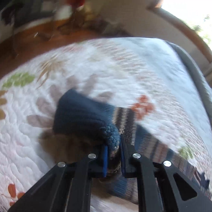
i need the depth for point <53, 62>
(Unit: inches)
8.5 inches.

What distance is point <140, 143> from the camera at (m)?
0.179 meters.

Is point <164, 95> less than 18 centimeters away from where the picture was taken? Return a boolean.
False

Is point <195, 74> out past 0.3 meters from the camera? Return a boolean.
True

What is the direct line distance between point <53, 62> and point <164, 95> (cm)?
37.0 centimeters.

